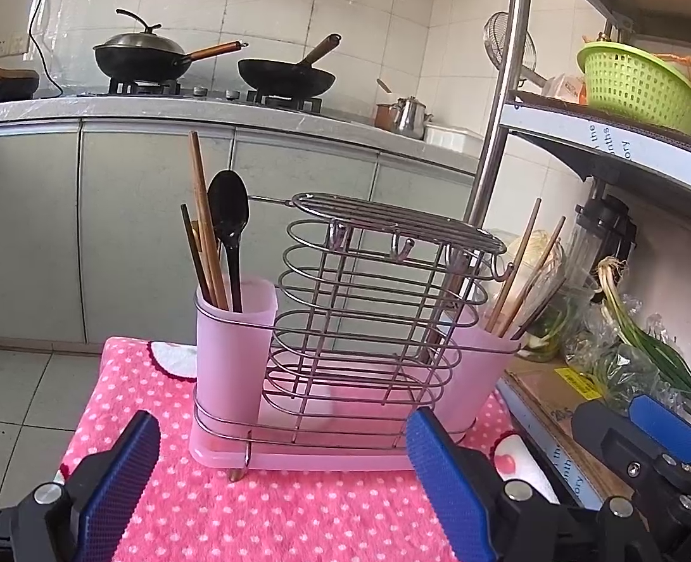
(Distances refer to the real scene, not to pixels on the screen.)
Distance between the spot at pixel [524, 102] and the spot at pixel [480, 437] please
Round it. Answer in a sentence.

The Euclidean distance from the spot at pixel [524, 102] to the spot at pixel [480, 437] measures 50cm.

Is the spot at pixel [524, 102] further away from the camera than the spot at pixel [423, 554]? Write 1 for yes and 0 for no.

1

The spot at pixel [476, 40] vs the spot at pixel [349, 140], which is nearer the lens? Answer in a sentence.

Weighing the spot at pixel [476, 40] against the spot at pixel [349, 140] for camera distance, the nearer is the spot at pixel [349, 140].

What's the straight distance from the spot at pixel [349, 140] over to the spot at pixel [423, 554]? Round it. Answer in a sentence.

A straight line from the spot at pixel [349, 140] to the spot at pixel [423, 554] would be 93cm long.

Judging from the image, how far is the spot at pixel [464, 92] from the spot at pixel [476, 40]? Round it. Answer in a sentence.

The segment joining the spot at pixel [464, 92] and the spot at pixel [476, 40] has a length of 21cm.

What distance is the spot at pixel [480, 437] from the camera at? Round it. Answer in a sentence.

The spot at pixel [480, 437] appears at a camera distance of 43cm.

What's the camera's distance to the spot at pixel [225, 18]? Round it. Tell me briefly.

The depth of the spot at pixel [225, 18] is 118cm.

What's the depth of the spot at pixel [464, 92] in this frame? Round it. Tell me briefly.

The depth of the spot at pixel [464, 92] is 126cm.

